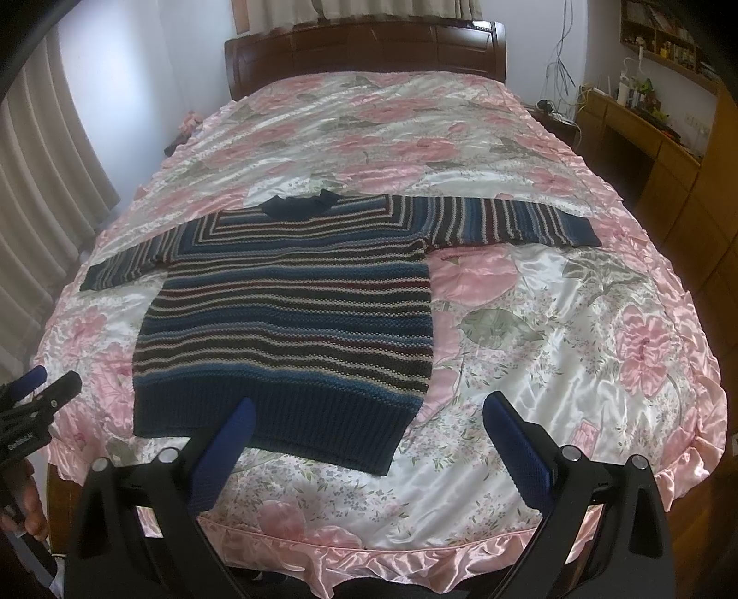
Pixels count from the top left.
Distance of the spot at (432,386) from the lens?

34.1cm

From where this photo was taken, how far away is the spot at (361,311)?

41.3cm

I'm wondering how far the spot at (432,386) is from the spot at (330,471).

16.1cm

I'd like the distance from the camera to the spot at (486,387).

32.8cm

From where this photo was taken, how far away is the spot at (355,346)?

37.9cm

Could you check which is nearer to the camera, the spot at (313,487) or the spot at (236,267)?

the spot at (313,487)

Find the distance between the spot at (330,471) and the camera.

29.0cm

